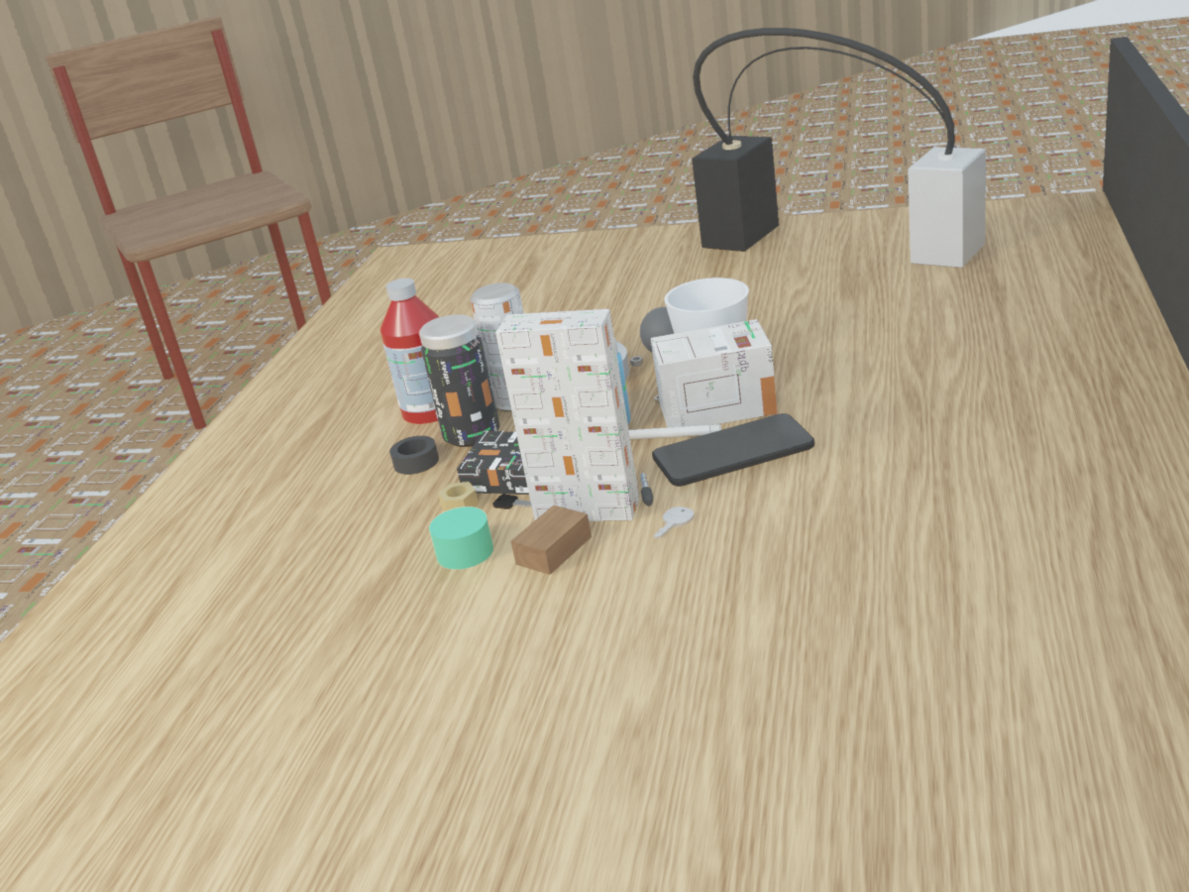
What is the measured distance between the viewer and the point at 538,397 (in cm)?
106.3

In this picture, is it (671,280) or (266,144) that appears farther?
(266,144)

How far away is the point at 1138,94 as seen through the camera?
1.391 meters

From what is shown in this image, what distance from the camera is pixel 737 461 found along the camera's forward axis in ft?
3.795

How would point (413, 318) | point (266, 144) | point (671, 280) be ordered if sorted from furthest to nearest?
point (266, 144) → point (671, 280) → point (413, 318)

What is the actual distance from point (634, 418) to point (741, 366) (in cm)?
13.4

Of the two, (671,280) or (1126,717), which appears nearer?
(1126,717)

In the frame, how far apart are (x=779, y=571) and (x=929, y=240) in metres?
0.662

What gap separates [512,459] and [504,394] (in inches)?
6.21

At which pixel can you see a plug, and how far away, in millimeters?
[646,491], 1130 millimeters

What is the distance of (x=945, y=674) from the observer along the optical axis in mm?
870

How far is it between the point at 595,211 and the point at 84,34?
1.610 metres

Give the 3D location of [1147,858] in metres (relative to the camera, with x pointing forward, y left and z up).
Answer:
(0.709, -0.322, -0.240)

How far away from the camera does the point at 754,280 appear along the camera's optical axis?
5.118 feet

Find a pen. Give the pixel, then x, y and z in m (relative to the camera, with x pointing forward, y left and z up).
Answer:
[673, 432], at (1.227, -0.079, 0.013)

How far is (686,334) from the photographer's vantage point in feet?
4.126

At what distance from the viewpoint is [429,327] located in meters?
1.245

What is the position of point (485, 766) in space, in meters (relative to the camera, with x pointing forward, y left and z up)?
(0.859, 0.077, -0.226)

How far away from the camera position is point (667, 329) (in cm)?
136.7
